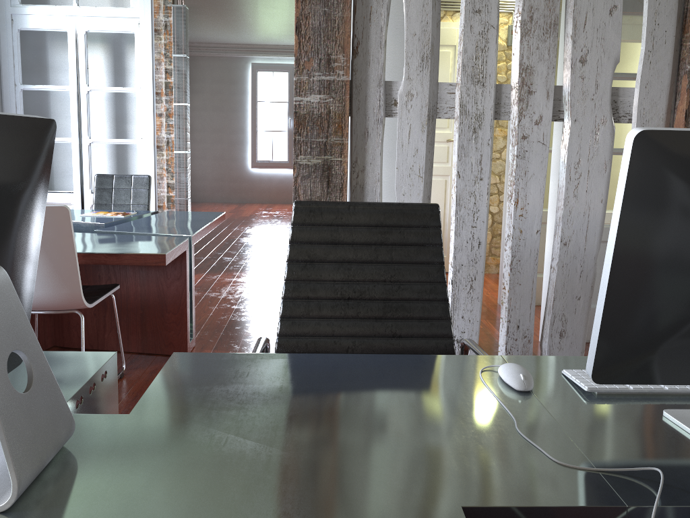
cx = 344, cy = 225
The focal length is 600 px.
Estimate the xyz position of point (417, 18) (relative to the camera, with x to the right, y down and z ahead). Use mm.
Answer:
(235, -671, 1935)

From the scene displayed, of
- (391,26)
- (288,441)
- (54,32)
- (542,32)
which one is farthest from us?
(54,32)

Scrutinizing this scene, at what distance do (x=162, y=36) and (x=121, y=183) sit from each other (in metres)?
1.33

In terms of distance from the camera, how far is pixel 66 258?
2450mm

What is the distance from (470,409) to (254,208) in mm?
9897

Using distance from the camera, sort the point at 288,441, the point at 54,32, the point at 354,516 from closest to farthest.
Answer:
the point at 354,516 → the point at 288,441 → the point at 54,32

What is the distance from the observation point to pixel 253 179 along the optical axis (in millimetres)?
11672

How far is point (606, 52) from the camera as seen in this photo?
6.47 ft

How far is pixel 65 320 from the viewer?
337cm

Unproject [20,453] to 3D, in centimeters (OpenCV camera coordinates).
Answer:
(-40, 28, 74)

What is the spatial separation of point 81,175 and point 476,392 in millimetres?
4756

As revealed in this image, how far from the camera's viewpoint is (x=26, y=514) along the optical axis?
72 cm

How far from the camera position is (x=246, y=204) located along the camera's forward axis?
11524 mm

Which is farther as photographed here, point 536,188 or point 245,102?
point 245,102

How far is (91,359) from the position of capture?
1226mm

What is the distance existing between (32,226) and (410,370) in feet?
2.42

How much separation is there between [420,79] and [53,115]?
448 centimetres

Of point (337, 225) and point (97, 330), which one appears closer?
point (337, 225)

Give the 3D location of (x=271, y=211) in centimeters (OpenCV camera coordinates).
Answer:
(-127, -25, 1038)

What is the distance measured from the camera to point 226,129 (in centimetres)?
1152

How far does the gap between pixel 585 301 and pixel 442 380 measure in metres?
1.13

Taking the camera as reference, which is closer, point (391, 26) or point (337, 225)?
point (337, 225)

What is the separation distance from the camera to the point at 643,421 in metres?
1.00
